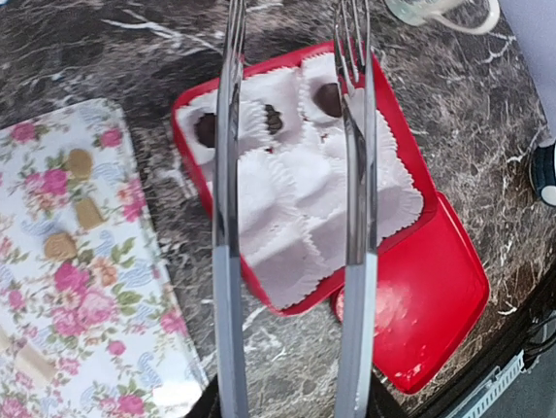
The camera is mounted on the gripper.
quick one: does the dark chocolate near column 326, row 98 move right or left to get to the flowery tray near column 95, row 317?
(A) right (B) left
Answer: B
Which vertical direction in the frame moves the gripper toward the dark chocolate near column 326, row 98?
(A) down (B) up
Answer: B
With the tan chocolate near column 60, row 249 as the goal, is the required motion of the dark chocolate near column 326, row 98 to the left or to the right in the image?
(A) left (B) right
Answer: A
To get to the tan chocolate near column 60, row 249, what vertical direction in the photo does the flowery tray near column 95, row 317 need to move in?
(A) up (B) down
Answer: A
